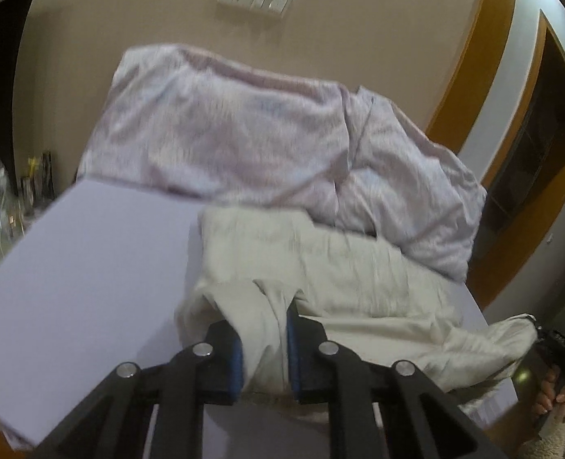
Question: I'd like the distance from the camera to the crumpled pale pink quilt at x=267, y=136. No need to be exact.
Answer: Approximately 49cm.

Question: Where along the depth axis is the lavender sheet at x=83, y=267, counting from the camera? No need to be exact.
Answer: Approximately 26cm.

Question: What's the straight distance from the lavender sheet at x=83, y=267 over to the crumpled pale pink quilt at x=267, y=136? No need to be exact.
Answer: Approximately 41cm.

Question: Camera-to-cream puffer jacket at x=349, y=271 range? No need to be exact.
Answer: Approximately 38cm.

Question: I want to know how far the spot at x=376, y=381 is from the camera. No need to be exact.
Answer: Approximately 6cm.

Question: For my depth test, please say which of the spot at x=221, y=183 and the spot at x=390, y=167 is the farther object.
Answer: The spot at x=390, y=167.

